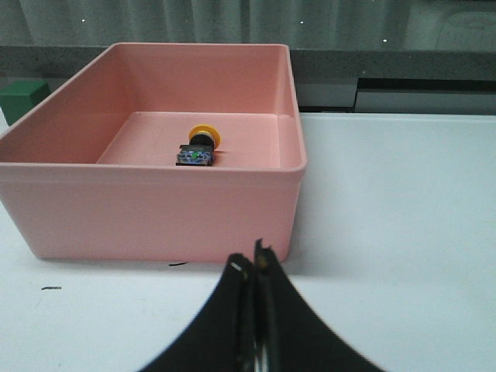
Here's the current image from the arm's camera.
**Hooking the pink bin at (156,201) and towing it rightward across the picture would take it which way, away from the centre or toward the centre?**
Toward the centre.

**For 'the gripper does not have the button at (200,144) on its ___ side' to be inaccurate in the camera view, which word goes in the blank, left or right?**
Left.

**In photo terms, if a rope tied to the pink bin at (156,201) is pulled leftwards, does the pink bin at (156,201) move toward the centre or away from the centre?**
Away from the centre.

